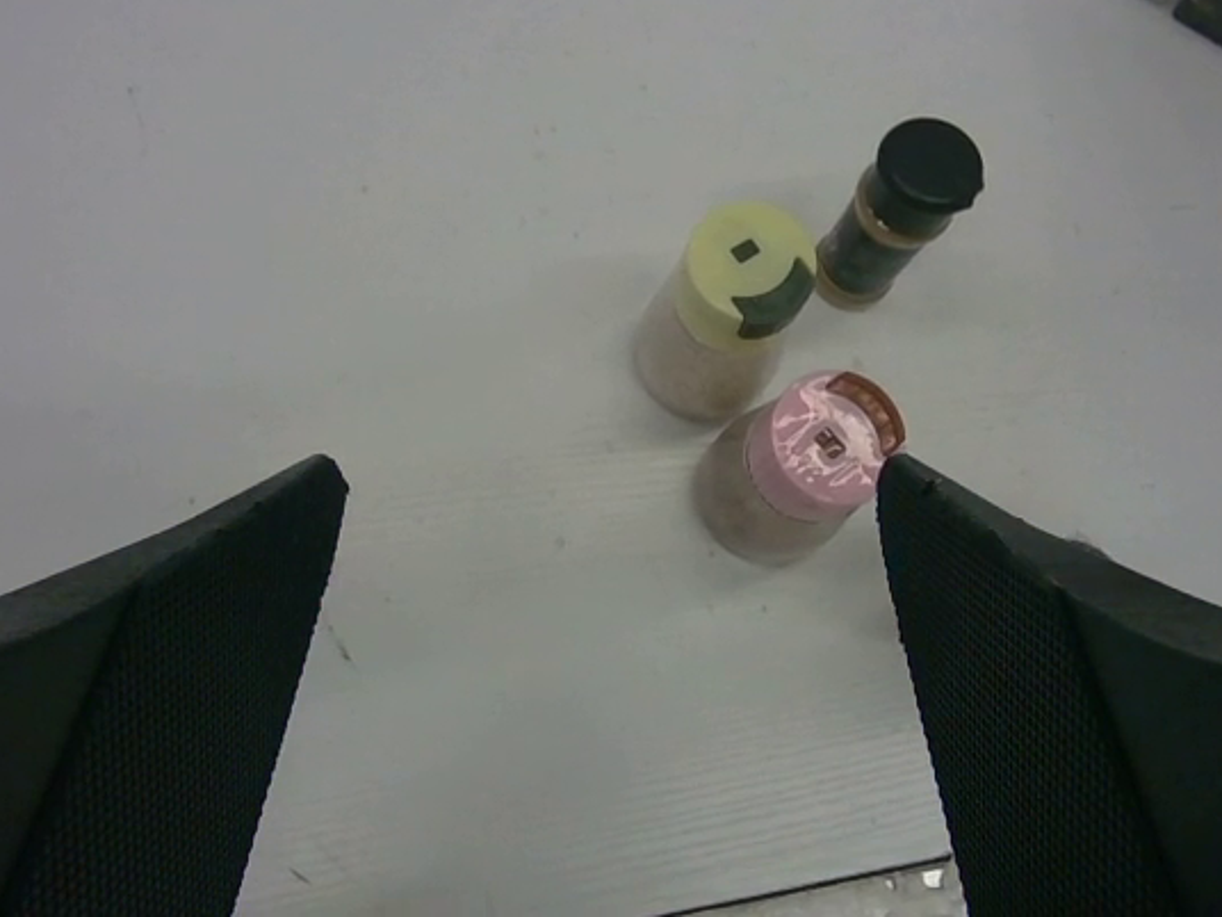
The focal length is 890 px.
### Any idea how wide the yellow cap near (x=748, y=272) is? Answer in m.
0.046 m

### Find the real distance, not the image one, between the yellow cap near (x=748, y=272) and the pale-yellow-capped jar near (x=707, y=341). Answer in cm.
3.1 cm

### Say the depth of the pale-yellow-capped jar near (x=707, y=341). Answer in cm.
32.6 cm

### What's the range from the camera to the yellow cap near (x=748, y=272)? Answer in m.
0.309 m

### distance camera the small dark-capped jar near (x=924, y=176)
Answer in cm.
33.0 cm

